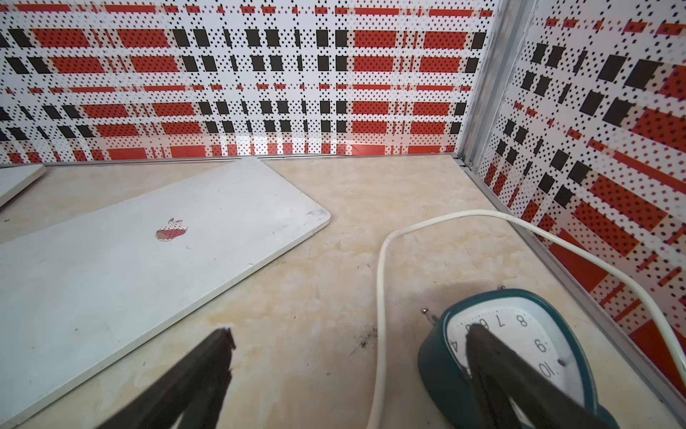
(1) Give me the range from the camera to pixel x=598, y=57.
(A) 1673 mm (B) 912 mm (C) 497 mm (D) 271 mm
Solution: D
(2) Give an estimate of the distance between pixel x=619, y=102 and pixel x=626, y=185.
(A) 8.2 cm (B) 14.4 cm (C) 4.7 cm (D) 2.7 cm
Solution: A
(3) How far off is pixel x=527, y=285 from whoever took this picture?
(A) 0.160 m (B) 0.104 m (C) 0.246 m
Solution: C
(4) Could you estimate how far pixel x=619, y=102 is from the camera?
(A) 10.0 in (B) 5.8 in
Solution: A
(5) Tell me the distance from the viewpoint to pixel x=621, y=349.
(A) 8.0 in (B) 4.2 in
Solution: A
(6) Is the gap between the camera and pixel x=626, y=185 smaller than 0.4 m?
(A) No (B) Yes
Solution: B
